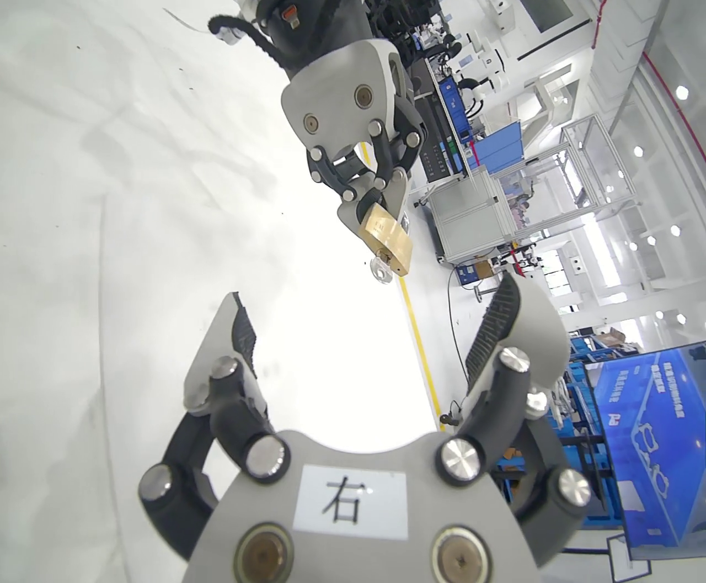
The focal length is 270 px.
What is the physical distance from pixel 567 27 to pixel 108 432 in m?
8.075

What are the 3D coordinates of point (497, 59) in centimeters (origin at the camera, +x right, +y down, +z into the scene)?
(202.9, -317.1, 354.1)

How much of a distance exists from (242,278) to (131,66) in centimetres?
23.1

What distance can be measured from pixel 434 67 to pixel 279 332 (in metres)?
4.773

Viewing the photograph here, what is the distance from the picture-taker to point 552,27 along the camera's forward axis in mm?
4707

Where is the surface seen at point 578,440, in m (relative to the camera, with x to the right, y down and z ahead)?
(1.554, 1.129, 1.714)

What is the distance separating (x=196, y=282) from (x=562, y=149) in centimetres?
360.9

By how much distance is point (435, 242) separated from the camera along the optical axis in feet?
11.401

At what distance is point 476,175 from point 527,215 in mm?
764

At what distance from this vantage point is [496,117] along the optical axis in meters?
6.128

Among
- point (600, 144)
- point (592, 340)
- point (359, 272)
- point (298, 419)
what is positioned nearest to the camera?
point (298, 419)

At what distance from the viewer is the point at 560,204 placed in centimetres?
290.5

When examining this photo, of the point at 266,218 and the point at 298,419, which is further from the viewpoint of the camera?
the point at 266,218

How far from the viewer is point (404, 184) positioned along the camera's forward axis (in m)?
0.208

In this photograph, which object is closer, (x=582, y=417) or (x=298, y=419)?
(x=298, y=419)

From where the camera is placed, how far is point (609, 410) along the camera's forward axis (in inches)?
61.37

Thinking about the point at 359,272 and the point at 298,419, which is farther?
the point at 359,272

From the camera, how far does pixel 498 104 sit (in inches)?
228.68

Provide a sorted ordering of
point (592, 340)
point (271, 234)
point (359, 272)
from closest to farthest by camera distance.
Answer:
point (271, 234) < point (359, 272) < point (592, 340)

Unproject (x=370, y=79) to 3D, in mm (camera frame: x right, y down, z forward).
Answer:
(9, -131, 166)

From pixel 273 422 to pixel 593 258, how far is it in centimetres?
741.9

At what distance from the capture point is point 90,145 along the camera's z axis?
182 mm

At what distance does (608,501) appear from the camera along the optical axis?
1698mm
